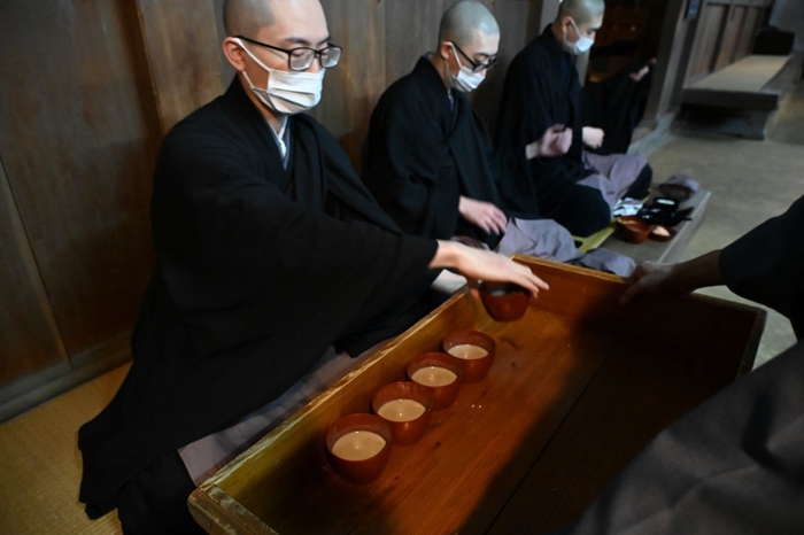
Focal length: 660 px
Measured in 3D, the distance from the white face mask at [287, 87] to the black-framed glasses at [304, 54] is 7 cm.
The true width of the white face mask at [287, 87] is 15 cm.
